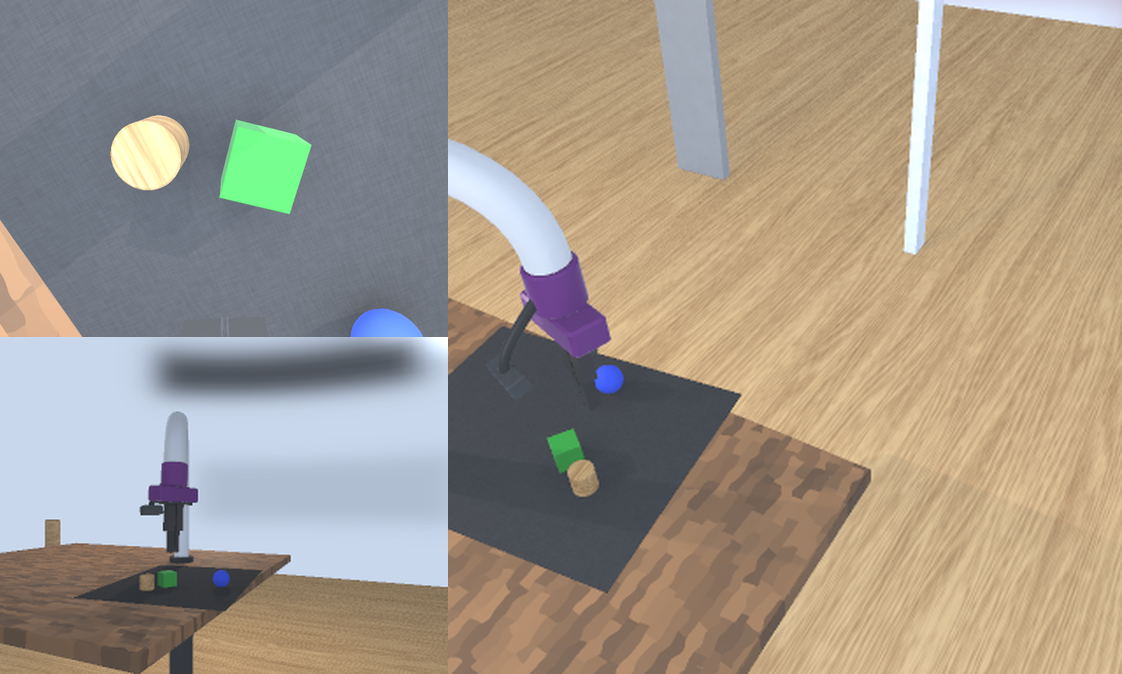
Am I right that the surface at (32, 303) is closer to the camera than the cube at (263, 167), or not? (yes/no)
No.
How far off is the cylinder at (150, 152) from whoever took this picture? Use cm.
15.0 cm.
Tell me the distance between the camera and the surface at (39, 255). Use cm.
20.4 cm.
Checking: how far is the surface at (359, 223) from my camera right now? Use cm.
19.5 cm.
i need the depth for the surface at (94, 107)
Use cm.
18.0 cm.
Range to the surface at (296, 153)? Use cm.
14.8 cm.
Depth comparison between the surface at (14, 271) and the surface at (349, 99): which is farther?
The surface at (14, 271).
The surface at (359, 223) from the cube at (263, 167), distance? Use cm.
8.8 cm.
